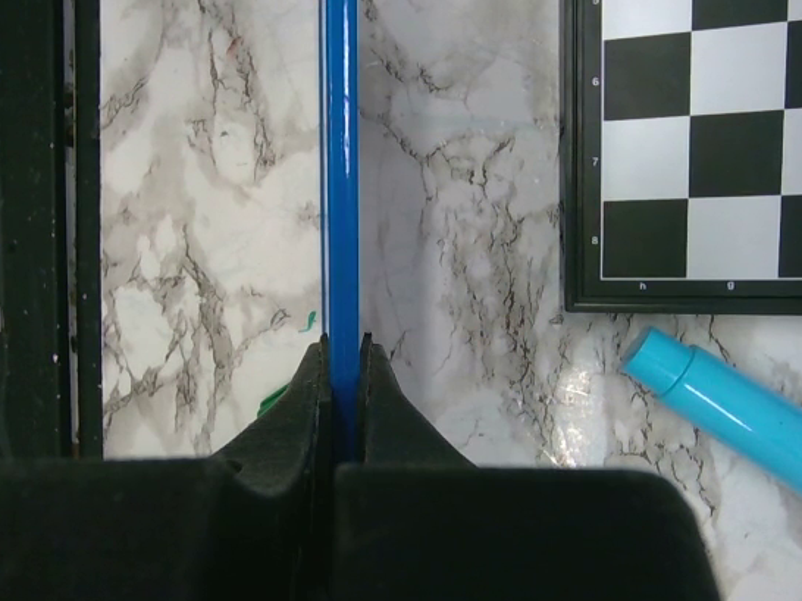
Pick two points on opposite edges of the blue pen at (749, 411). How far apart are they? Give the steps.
Real size ≈ 2.9 cm
Endpoints: (728, 444), (765, 387)
Apparent size = sqrt((765 - 728)^2 + (444 - 387)^2) = 68 px
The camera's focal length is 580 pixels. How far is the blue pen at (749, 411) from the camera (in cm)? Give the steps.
Depth = focal length * real size / apparent size = 580 * 2.9 / 68 = 24.7 cm
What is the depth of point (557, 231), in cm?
28.7
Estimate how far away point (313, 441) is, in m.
0.087
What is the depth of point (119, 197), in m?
0.354
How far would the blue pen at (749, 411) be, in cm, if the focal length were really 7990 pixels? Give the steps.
Depth = focal length * real size / apparent size = 7990 * 2.9 / 68 = 340.8 cm
